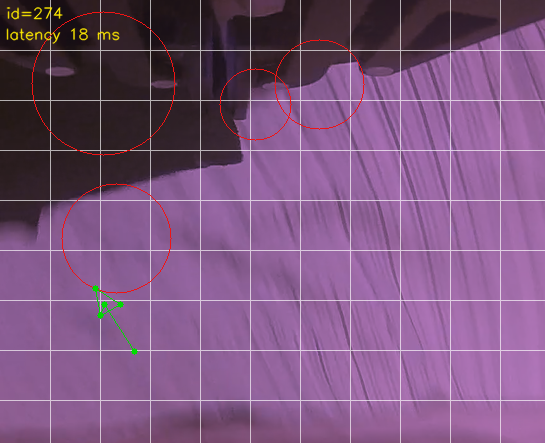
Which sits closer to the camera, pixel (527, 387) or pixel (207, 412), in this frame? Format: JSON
{"estimate": "pixel (527, 387)"}
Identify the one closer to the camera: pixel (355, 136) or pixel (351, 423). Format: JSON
{"estimate": "pixel (355, 136)"}
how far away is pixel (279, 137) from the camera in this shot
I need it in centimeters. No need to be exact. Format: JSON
{"estimate_cm": 23}
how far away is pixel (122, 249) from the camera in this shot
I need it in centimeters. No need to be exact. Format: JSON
{"estimate_cm": 28}
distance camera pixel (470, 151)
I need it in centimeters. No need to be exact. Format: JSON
{"estimate_cm": 21}
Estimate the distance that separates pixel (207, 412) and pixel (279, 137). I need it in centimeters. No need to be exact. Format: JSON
{"estimate_cm": 22}
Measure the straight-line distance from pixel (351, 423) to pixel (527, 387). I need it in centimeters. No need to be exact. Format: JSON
{"estimate_cm": 12}
